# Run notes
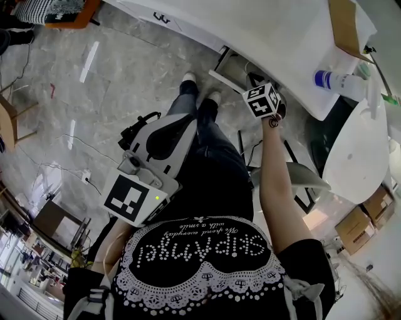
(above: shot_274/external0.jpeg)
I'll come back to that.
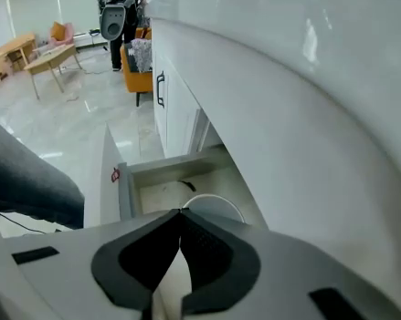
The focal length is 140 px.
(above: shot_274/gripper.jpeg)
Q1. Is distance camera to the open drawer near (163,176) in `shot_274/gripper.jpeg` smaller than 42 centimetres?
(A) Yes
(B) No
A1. A

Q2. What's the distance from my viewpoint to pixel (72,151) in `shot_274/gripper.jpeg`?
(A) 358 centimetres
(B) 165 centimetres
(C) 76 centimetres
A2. C

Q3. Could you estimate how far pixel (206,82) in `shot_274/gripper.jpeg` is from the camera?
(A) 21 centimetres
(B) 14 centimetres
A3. B

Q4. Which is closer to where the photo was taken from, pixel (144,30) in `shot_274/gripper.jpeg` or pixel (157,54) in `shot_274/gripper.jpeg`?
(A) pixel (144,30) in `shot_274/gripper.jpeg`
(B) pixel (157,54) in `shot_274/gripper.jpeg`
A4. B

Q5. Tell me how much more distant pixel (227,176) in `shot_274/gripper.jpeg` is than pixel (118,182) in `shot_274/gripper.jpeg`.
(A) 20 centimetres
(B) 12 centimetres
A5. B

